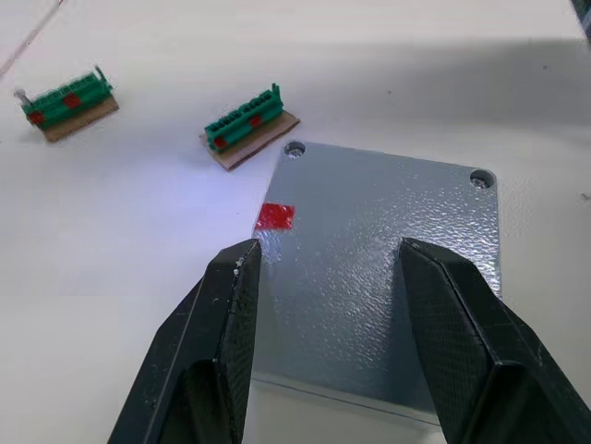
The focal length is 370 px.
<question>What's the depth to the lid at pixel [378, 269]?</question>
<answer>9.6 cm</answer>
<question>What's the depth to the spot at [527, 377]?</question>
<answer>5.5 cm</answer>
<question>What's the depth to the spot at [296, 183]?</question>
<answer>11.8 cm</answer>
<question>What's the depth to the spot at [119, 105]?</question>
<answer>22.8 cm</answer>
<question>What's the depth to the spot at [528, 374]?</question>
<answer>5.5 cm</answer>
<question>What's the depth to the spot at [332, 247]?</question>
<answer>10.0 cm</answer>
